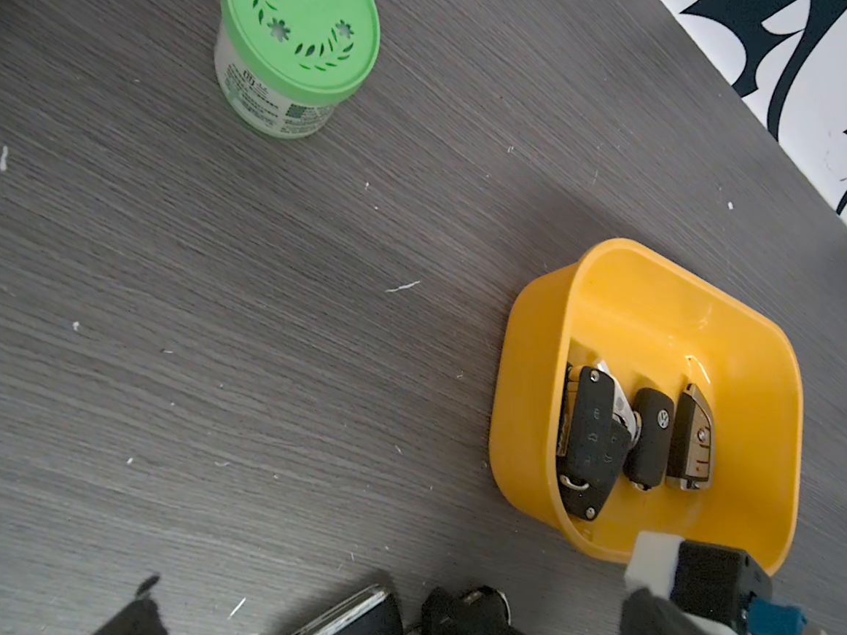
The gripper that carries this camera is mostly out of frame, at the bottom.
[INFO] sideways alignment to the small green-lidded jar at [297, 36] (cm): 4 left
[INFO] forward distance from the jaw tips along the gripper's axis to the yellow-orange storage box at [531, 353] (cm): 18
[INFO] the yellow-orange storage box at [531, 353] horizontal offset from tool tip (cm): 8 right
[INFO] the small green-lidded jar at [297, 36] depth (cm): 21
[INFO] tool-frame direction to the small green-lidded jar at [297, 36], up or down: up
